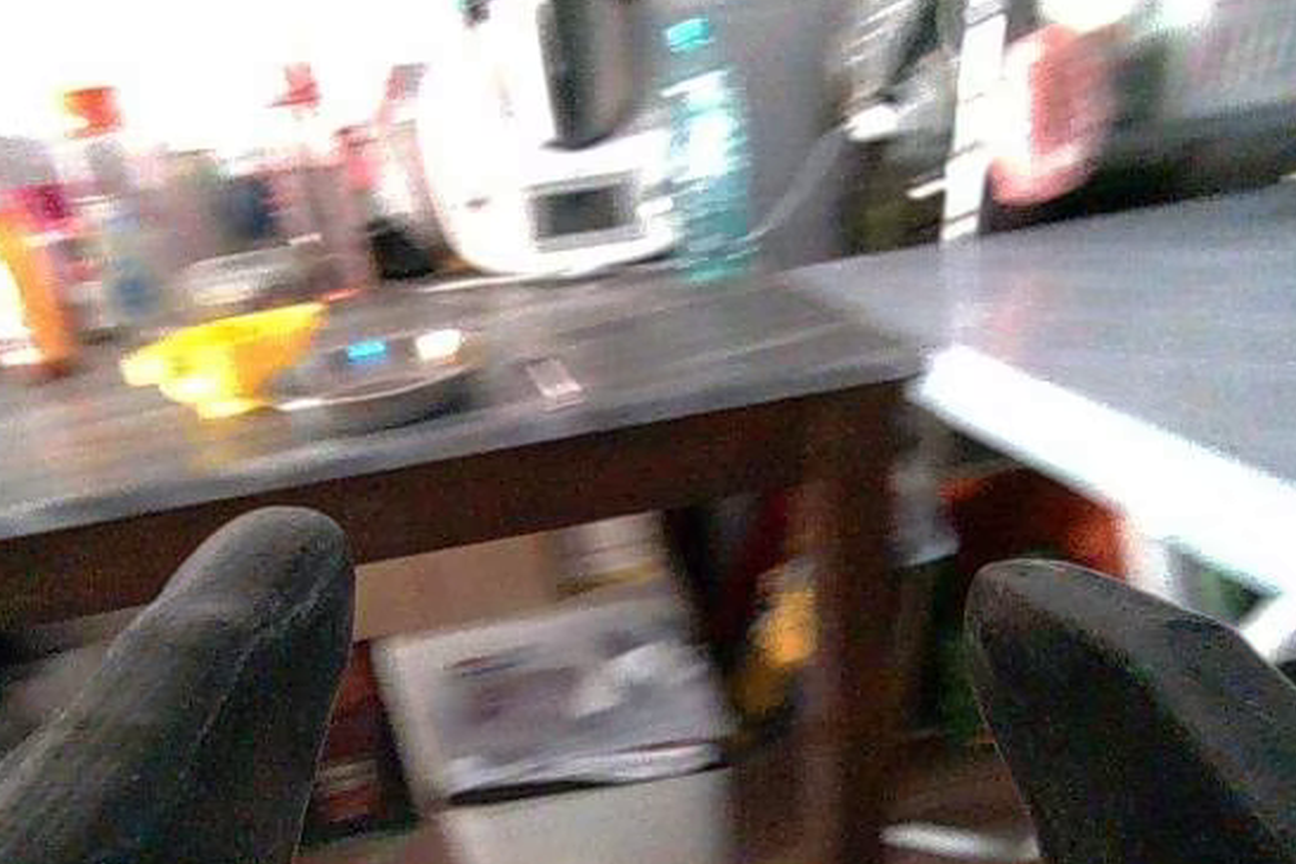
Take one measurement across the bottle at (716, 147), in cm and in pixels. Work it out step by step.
Physical size ~ 6.9 cm
Opposite edges: (670, 151), (746, 146)
Size in pixels = sqrt((746 - 670)**2 + (151 - 146)**2) = 76 px
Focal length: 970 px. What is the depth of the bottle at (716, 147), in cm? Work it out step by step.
Depth = focal length * physical size / size in pixels = 970 * 6.9 / 76 = 88.1 cm
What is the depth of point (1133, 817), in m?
0.075
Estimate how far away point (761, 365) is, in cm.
65.0
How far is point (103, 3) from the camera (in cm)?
106.1
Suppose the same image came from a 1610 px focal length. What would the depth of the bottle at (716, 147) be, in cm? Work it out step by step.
Depth = focal length * physical size / size in pixels = 1610 * 6.9 / 76 = 146.2 cm
